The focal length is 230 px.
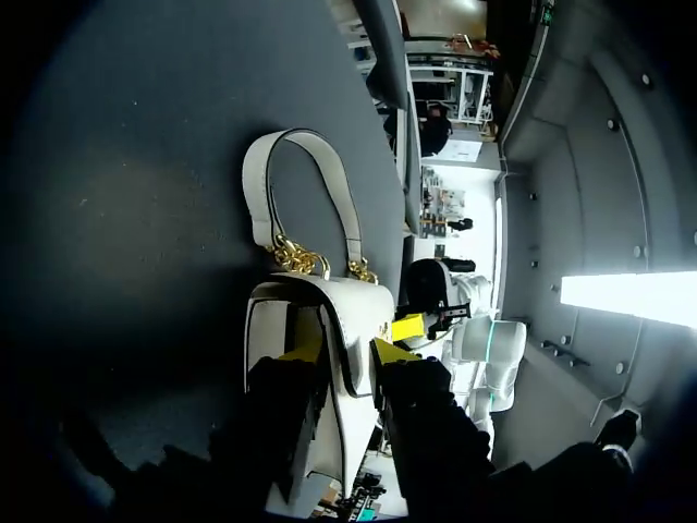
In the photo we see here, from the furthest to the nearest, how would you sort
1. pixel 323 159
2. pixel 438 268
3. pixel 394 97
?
pixel 394 97 → pixel 438 268 → pixel 323 159

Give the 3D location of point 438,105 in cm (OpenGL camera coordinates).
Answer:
(151.4, 258.9, -302.6)

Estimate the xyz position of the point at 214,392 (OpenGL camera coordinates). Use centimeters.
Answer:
(-7.1, -7.1, -9.2)

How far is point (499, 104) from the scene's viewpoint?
2.923 m

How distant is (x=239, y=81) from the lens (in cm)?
8.7

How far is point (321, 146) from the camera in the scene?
0.533ft

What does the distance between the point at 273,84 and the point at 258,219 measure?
95mm

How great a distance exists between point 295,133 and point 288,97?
0.039 metres

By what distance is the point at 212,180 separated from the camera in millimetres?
90

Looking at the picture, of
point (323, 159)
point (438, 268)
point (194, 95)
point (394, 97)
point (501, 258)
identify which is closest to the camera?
point (194, 95)

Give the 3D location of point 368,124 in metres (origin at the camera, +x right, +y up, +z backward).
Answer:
(0.033, 0.218, -0.327)

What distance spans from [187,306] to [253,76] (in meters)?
0.130

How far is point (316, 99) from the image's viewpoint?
0.552 feet

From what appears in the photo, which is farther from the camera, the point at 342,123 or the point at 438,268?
the point at 438,268

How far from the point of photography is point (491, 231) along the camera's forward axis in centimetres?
452.6

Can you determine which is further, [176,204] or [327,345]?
[327,345]

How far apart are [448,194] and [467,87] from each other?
2.963 m

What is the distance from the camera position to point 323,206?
20.6 centimetres

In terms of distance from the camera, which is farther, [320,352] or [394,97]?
[394,97]

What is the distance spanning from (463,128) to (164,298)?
469.6 centimetres

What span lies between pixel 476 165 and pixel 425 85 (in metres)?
2.389

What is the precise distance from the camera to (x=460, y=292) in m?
0.362

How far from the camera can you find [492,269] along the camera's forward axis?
4.469 meters
